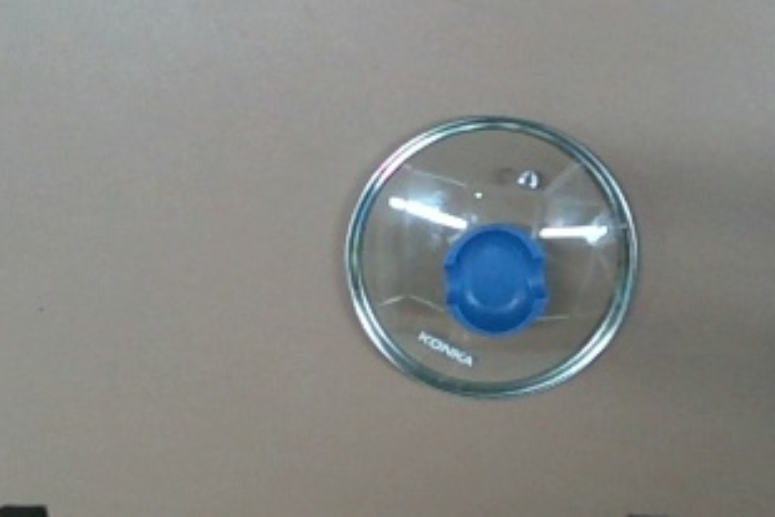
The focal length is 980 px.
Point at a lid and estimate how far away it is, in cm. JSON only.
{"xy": [490, 254], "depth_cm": 53.0}
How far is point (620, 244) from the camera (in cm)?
58.3
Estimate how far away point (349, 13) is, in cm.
56.7
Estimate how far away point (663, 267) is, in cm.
58.6
